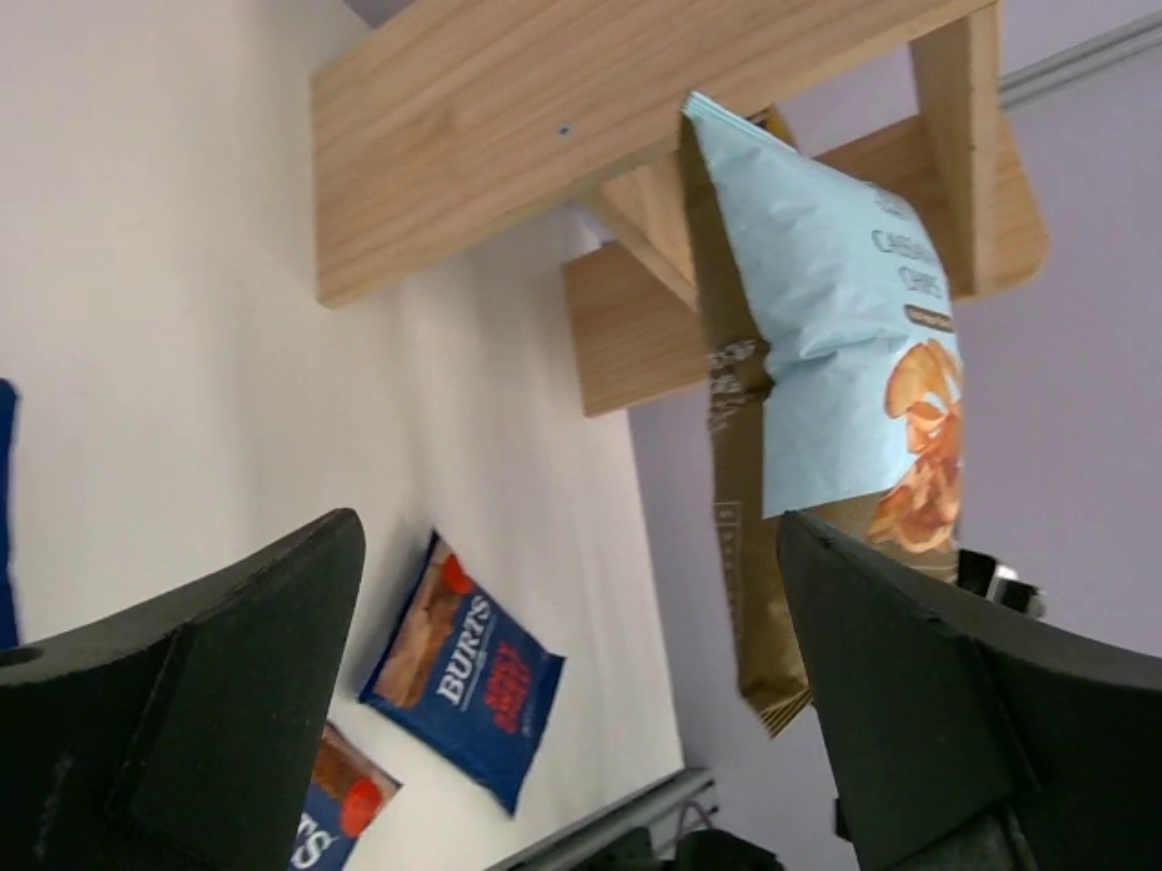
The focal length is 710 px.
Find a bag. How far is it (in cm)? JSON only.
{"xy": [837, 416], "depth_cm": 28.7}
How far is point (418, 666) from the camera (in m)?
0.459
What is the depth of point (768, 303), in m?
0.299
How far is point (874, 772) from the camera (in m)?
0.104
